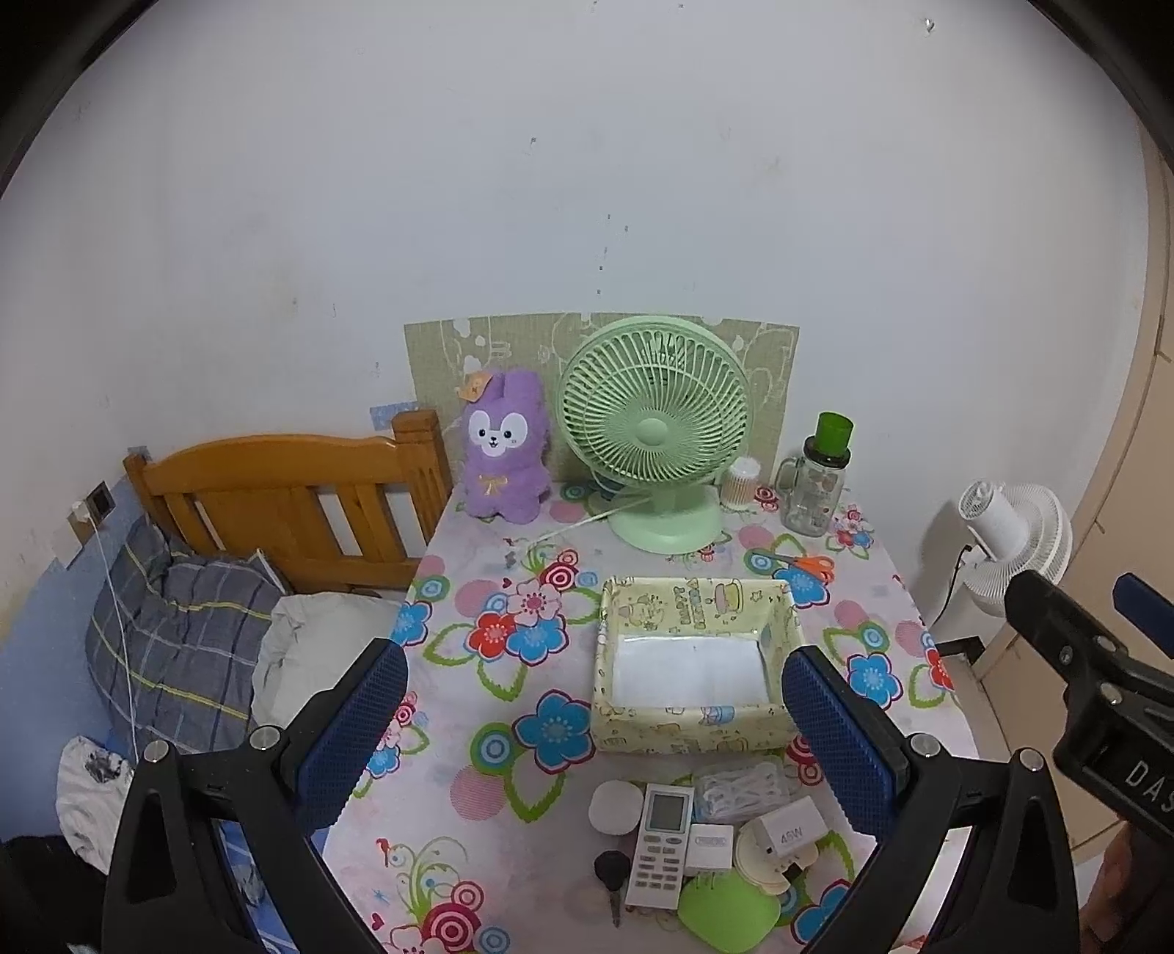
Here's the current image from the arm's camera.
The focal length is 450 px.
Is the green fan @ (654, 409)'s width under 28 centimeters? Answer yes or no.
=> yes
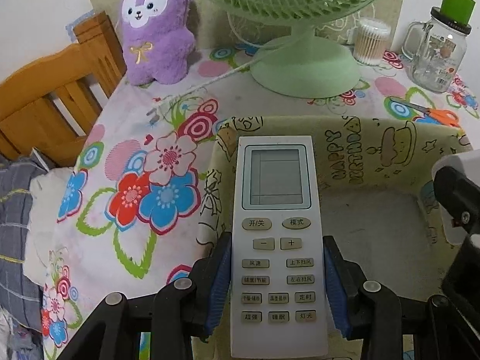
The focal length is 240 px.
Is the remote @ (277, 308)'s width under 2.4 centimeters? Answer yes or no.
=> no
